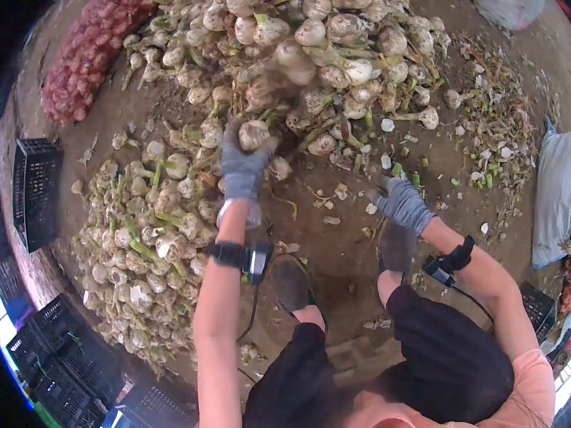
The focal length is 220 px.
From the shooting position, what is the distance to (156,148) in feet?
1.475

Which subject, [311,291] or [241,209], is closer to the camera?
[241,209]

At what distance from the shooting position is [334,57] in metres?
0.259

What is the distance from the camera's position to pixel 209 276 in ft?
0.995

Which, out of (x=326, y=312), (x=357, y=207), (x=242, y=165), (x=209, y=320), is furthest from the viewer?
(x=326, y=312)

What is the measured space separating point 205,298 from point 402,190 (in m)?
0.350

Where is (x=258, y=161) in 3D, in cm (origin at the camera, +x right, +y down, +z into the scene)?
(-4.2, -8.1, 33.4)

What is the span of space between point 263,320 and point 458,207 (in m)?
0.641

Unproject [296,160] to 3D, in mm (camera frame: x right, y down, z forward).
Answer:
(23, -118, 470)

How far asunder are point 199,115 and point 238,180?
10.75 inches

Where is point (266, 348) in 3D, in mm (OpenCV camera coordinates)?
(-72, 428, 602)

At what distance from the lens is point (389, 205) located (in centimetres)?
33.4

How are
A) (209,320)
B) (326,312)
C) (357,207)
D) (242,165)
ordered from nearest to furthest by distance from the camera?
(209,320) → (242,165) → (357,207) → (326,312)

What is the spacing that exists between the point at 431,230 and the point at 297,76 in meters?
0.333

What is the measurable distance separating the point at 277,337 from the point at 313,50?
0.693 m

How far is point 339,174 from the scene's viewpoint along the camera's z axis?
1.543ft

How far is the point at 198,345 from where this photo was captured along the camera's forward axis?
26.0 cm

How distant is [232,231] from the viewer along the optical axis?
335 mm

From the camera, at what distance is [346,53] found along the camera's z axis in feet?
0.906

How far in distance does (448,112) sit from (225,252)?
57.8cm

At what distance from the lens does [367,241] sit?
50.4 cm

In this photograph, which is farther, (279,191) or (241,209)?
(279,191)
